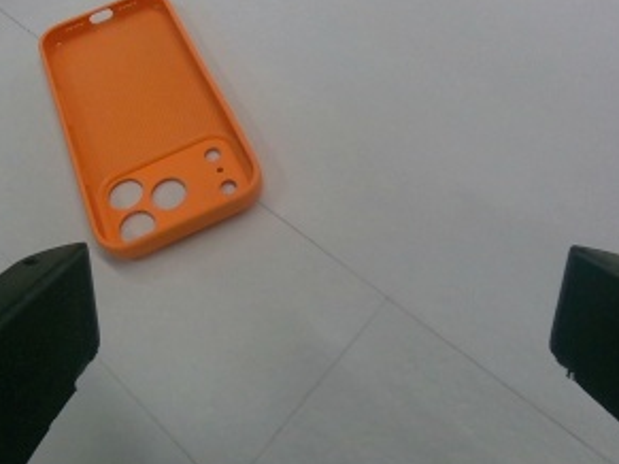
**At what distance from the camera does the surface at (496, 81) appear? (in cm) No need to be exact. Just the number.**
23

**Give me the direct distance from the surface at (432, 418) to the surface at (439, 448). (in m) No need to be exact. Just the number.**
0.01

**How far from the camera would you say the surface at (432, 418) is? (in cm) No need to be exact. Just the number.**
17

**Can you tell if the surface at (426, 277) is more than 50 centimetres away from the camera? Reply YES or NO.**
NO

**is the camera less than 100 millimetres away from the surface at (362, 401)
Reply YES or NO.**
NO

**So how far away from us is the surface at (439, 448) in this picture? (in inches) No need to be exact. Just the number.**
6

